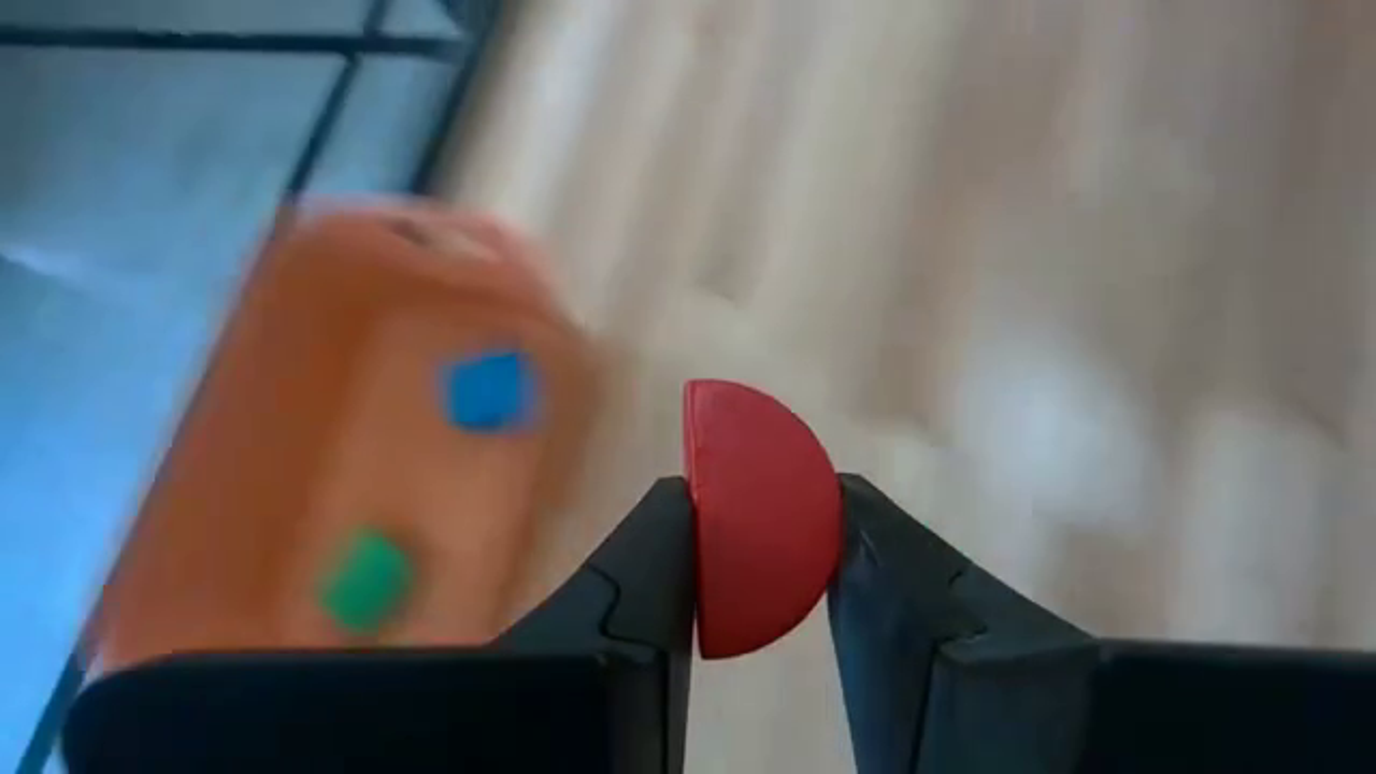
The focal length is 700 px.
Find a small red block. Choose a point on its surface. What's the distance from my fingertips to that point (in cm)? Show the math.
Where the fingertips would meet: at (757, 515), depth ≈ 11.0 cm
Small red block: at (757, 517), depth ≈ 9.2 cm
Ahead = object depth − fingertip depth = 9.2 − 11.0 = -1.8 cm
Right of the fingertips ≈ -0.2 cm
Down from the fingertips ≈ -0.3 cm
Straight-line distance = √(ahead² + right² + down²) = √((-1.8)² + (-0.2)² + (-0.3)²) = 1.8 cm
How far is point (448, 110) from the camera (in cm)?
38.5
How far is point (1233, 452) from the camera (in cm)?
22.7
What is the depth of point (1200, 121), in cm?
26.1
